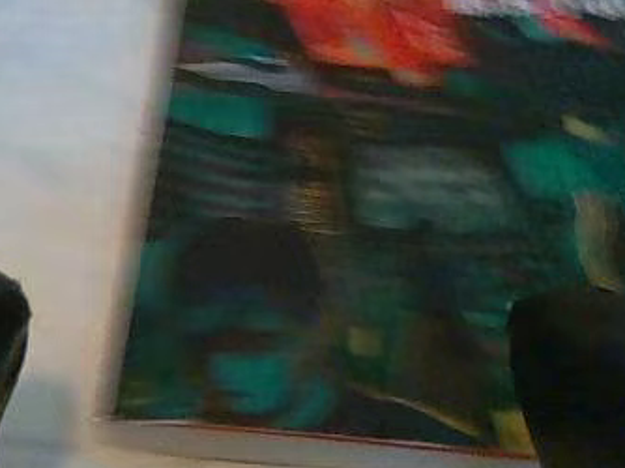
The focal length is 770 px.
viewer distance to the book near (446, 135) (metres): 0.16
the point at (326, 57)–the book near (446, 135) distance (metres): 0.03
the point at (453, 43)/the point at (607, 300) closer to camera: point at (607, 300)
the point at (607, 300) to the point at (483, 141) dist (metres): 0.07
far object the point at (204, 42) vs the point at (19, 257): point at (204, 42)
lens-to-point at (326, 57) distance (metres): 0.17
